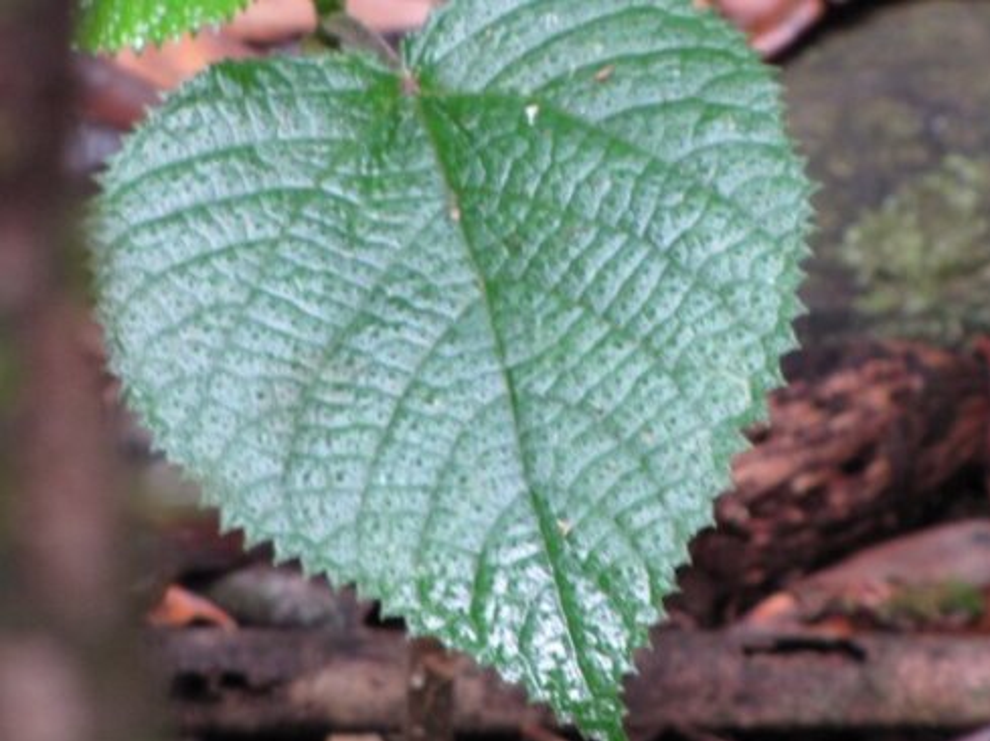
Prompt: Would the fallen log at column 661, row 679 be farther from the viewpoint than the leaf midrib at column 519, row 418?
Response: yes

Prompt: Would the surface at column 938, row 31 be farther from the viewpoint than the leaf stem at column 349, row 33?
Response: yes

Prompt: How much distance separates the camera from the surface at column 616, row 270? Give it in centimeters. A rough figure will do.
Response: ~62 centimeters

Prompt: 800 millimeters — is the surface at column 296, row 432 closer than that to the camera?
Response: yes

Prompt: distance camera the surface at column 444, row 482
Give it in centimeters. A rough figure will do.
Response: ~60 centimeters

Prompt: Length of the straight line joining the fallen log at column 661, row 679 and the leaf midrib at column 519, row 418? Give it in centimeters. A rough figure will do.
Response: ~22 centimeters

